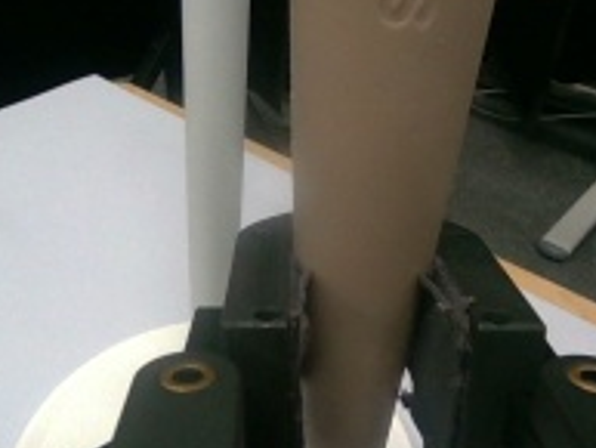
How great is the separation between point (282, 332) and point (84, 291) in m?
0.399

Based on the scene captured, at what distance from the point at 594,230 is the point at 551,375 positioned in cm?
164.1

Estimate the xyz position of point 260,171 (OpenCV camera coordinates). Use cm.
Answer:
(-3.2, -4.5, 57.7)

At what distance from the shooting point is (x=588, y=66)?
209.2 centimetres

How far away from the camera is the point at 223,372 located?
73 millimetres

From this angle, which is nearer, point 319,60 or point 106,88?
point 319,60

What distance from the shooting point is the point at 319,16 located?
6.9cm

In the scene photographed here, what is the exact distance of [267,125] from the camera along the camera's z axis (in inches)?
74.70

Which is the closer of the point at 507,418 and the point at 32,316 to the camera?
the point at 507,418

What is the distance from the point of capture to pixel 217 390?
0.070 metres

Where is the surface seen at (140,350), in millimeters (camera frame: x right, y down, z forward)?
(-94, 76, 396)

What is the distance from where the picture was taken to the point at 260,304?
3.18 inches

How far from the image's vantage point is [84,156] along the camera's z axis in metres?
0.578

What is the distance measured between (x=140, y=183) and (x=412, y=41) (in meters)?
0.504

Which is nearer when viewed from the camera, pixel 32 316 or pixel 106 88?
pixel 32 316

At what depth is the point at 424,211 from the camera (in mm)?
82

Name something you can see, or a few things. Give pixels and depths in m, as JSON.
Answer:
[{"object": "pole", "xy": [214, 72], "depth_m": 0.211}]

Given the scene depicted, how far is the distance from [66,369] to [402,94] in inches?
14.64
